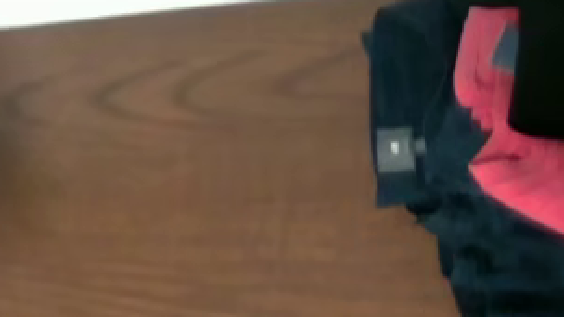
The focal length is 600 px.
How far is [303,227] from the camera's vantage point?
19.99 inches

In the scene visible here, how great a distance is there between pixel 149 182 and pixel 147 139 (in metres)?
0.047

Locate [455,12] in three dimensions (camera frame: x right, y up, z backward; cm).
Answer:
(13.7, 11.5, -46.6)

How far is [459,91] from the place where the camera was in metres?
0.421

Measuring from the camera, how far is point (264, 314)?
1.594 ft

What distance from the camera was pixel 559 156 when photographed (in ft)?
1.183

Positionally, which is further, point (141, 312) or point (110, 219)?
point (110, 219)

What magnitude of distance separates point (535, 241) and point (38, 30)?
58.5 cm

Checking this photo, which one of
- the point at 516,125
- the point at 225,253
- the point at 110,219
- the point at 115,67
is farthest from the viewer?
the point at 115,67

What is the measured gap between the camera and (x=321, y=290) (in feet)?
1.574

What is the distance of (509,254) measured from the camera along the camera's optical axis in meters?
0.408

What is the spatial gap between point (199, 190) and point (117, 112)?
0.136m

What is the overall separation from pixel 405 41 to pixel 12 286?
1.373ft

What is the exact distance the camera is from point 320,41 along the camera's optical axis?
58.3 cm

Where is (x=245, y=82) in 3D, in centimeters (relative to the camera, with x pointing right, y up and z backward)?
(-3.4, 7.3, -59.0)

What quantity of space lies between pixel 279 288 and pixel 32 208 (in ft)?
0.889

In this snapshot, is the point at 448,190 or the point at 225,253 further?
the point at 225,253

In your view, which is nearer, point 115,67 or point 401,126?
point 401,126

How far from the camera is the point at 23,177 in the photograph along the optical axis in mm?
626

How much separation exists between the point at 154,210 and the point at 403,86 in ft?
0.823

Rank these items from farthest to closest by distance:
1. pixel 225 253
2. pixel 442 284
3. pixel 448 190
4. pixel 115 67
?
pixel 115 67 > pixel 225 253 > pixel 442 284 > pixel 448 190

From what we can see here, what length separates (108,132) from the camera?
61.6 cm

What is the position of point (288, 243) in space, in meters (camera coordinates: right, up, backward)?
(0.006, -0.072, -0.505)
